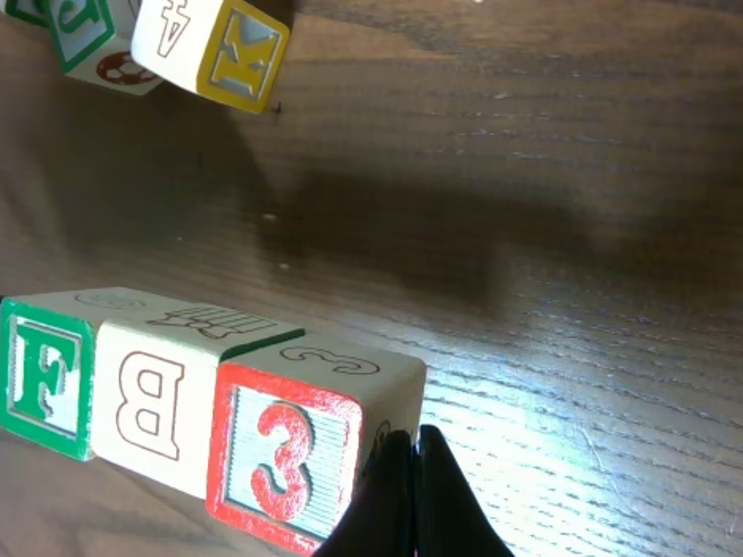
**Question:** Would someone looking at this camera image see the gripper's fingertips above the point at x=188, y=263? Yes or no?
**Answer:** no

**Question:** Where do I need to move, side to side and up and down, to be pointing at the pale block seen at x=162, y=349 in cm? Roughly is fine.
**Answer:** 4 centimetres left / 2 centimetres up

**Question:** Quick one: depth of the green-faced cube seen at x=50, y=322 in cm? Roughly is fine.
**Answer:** 11 centimetres

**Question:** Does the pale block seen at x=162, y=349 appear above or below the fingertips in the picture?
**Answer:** above

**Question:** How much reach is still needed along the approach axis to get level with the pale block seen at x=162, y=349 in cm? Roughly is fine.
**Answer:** 1 centimetre

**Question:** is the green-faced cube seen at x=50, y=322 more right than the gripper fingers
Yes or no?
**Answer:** no

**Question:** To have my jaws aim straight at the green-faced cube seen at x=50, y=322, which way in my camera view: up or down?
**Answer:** up

